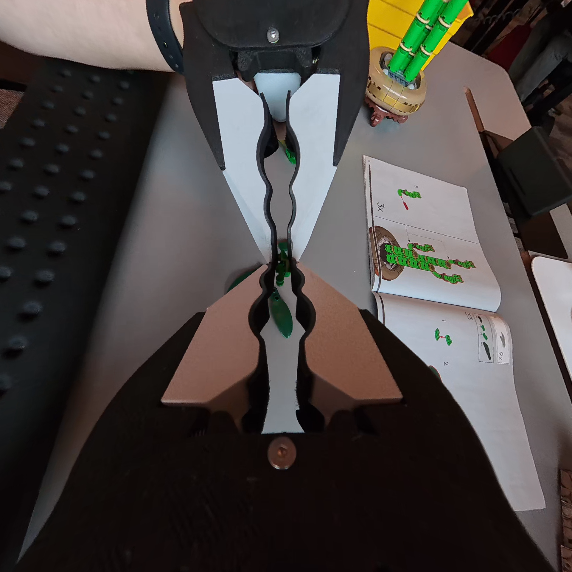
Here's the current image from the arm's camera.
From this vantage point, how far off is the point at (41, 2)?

approximately 18.6 centimeters

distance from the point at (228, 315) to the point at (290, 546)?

approximately 6.6 centimeters

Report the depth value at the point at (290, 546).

approximately 3.9 centimeters

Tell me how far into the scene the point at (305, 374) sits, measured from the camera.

approximately 7.2 centimeters

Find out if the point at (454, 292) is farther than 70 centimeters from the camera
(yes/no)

no

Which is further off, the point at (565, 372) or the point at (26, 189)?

the point at (565, 372)

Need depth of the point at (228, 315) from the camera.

approximately 9.3 centimeters

